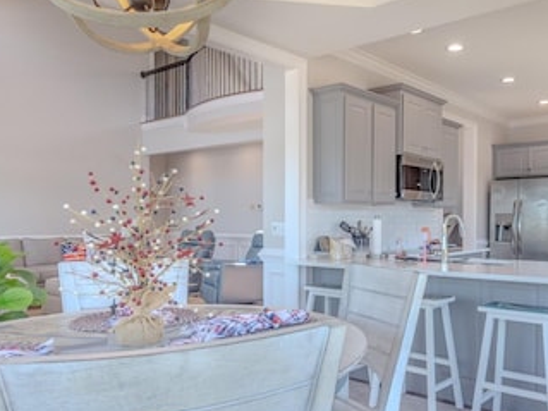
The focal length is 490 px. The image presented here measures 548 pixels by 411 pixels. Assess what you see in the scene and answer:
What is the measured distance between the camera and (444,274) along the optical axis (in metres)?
2.99

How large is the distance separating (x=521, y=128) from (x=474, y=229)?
1.87 m

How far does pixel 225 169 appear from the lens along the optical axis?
31.7 ft

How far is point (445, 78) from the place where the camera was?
200 inches

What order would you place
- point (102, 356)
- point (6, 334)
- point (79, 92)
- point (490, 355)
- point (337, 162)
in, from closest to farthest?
point (102, 356) → point (6, 334) → point (490, 355) → point (337, 162) → point (79, 92)

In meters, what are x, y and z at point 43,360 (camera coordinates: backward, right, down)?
(-0.73, -0.29, 0.20)

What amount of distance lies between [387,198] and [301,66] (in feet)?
4.52

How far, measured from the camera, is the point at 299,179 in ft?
13.3

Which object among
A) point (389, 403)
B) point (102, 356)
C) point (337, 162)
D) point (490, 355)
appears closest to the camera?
point (102, 356)

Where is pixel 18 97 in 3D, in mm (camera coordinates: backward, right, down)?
(-8920, -3955, -1743)

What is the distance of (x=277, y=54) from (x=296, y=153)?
0.79 metres

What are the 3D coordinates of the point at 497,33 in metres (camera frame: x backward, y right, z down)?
(-3.72, 1.82, -1.41)

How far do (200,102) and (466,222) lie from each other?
4744mm

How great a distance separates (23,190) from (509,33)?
314 inches

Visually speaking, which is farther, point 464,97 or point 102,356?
point 464,97

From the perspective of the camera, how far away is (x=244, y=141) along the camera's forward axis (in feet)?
27.9

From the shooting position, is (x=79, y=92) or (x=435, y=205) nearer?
(x=435, y=205)

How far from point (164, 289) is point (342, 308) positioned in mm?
719

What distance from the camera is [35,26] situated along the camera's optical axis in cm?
908

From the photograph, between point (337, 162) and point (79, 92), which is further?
point (79, 92)

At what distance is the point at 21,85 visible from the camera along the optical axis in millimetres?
8951

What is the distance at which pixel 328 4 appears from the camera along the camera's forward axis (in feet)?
10.2

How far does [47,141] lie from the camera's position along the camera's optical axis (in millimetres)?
9196
